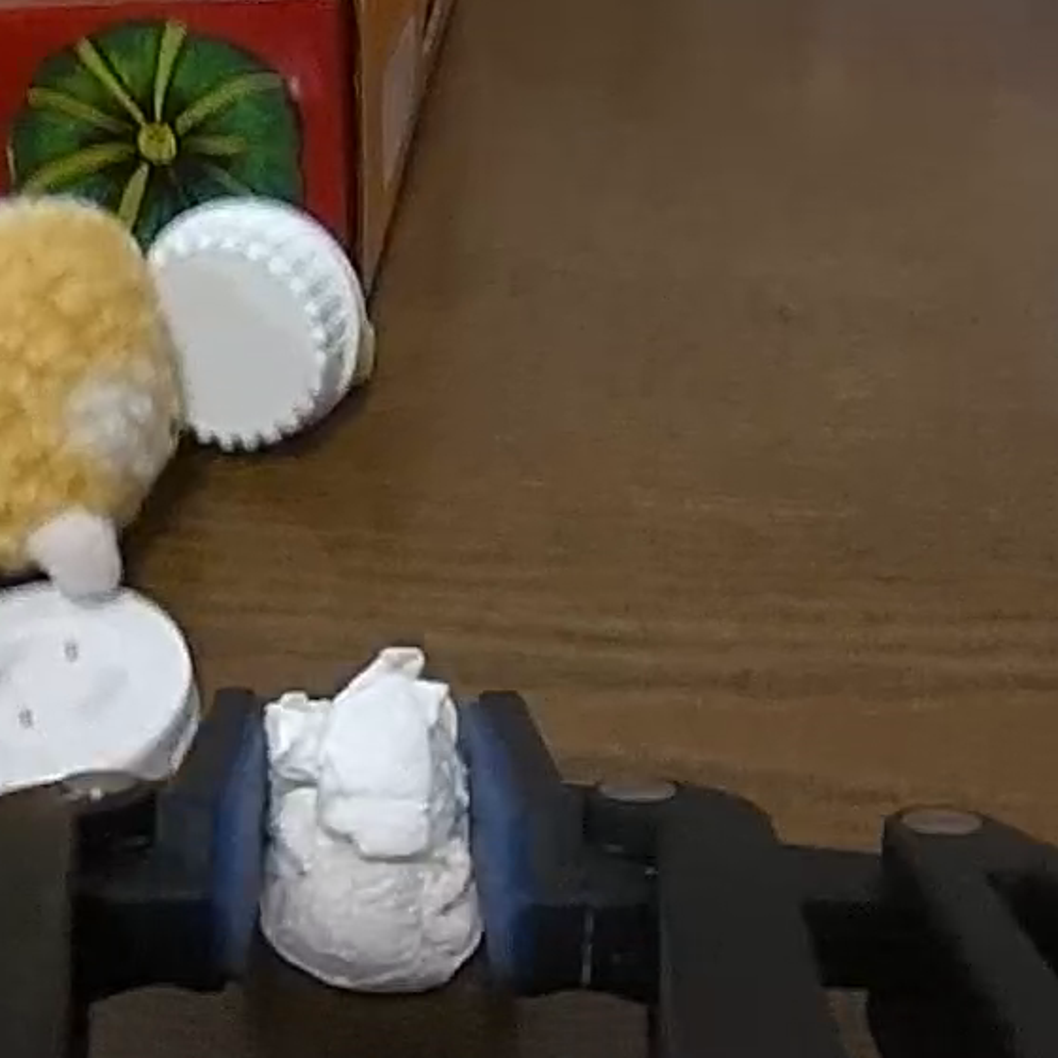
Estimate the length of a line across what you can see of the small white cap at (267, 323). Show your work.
Actual size ≈ 4.0 cm
Edges: (238, 201), (293, 432)
Size in pixels = √((293 - 238)² + (432 - 201)²) = 237 px
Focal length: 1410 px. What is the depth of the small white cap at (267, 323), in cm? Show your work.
Depth = focal length · actual size / size in pixels = 1410 · 4.0 / 237 = 23.8 cm
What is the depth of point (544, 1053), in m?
0.149
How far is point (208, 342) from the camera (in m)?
0.233
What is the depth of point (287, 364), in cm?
23.3
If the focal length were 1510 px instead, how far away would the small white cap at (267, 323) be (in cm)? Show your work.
Depth = focal length · actual size / size in pixels = 1510 · 4.0 / 237 = 25.5 cm
